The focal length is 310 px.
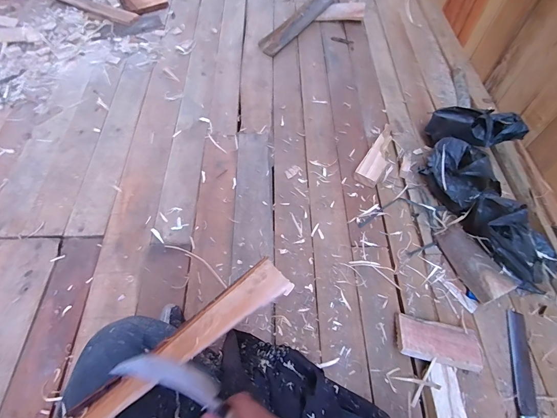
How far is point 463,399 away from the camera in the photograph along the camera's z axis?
0.544m

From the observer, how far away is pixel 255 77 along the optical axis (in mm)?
1013

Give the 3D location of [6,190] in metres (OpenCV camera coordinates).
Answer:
(-0.660, -0.045, 0.772)

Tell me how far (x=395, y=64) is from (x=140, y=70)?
84.4 cm

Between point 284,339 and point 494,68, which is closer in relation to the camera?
point 284,339

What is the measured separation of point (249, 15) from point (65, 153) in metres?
0.801

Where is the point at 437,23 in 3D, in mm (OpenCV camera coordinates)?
(600, -701, 1160)

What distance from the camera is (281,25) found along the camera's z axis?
3.664 ft

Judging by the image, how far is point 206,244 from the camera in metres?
0.708

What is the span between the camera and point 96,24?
1103 millimetres

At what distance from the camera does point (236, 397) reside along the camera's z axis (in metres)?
0.343

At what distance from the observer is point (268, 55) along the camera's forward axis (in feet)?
3.470

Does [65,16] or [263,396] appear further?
[65,16]

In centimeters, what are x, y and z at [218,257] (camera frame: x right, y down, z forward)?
(-13.4, 10.8, 69.7)

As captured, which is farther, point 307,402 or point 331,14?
point 331,14

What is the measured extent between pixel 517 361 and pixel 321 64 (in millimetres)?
960

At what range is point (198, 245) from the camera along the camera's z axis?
70.6 cm

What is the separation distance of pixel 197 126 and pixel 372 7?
2.827ft

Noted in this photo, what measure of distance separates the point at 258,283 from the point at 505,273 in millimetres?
558

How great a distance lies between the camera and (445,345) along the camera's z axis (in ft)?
1.834

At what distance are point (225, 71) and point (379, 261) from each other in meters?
0.772

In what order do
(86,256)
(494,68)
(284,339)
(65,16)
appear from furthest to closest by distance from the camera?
(65,16), (494,68), (86,256), (284,339)

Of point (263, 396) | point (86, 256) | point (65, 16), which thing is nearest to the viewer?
point (263, 396)
